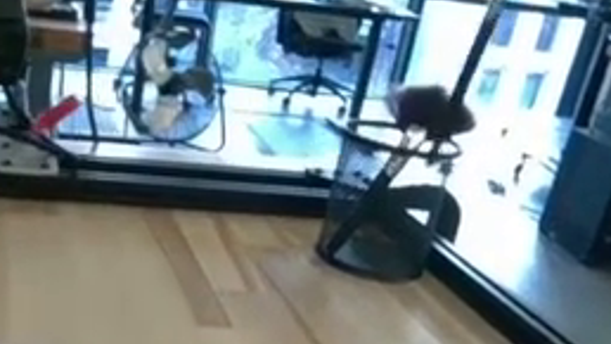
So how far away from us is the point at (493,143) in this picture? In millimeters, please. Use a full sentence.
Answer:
From where the picture was taken, the point at (493,143) is about 4507 mm away.
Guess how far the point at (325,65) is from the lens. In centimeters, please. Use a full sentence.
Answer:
Relative to the camera, the point at (325,65) sits at a depth of 461.7 cm.
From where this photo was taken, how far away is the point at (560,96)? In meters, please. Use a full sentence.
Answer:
From the lens, the point at (560,96) is about 4.739 m away.
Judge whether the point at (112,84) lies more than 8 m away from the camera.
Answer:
No.
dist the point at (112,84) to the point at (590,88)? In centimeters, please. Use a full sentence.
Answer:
Measured in 3D, the distance from the point at (112,84) to the point at (590,88) is 230.6 cm.
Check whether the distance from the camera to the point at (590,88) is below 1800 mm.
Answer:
No.
